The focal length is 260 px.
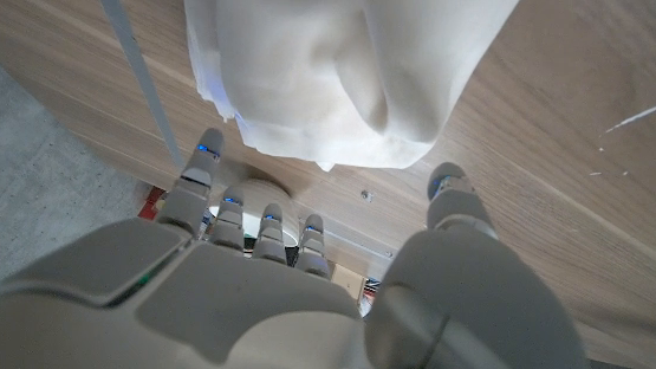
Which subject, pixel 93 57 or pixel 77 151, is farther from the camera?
pixel 77 151

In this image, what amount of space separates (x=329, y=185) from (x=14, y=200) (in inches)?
22.01

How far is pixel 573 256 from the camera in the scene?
11.76 inches

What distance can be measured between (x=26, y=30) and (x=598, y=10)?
43.9 centimetres

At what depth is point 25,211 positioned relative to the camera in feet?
1.545

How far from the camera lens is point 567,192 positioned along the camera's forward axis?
0.215 meters

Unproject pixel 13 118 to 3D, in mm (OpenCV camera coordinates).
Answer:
(-480, -92, 394)

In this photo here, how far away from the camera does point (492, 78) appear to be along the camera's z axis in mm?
156

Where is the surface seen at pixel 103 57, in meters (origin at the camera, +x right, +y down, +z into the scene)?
(-0.219, -0.113, 0.256)

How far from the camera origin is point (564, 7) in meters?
0.120

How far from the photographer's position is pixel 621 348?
0.574 m

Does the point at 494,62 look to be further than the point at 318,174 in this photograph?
No

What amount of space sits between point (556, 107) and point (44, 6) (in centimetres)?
38.7

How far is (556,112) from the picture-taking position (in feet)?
0.529

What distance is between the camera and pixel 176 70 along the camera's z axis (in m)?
0.238

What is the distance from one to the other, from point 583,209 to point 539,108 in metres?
0.127

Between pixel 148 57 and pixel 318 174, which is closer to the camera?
pixel 148 57

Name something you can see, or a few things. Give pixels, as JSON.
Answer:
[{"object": "cloth", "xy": [339, 63]}]
